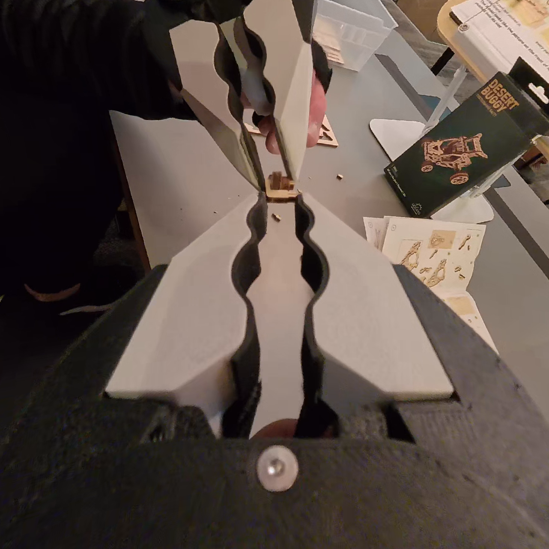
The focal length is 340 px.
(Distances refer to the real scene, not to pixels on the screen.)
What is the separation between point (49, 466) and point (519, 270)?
0.616 meters

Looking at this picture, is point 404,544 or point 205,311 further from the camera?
point 205,311

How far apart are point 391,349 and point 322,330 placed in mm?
15

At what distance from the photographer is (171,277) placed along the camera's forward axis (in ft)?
0.296

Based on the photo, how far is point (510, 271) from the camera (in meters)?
0.509

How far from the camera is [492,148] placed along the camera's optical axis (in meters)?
0.384

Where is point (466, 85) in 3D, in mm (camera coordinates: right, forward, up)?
(1604, 2663, 1591)

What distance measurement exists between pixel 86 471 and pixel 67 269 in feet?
2.127

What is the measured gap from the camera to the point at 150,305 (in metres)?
0.083

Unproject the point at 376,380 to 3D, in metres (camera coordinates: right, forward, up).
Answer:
(0.019, 0.068, -0.019)

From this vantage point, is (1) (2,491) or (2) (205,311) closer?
(1) (2,491)

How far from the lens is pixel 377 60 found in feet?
2.262

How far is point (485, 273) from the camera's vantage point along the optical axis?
0.483m

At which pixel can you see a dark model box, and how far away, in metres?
(466, 143), 0.404 metres

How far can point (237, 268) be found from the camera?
95 millimetres

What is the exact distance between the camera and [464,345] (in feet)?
0.244

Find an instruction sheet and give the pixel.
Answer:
[435, 250]

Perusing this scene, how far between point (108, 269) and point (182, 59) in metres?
0.872
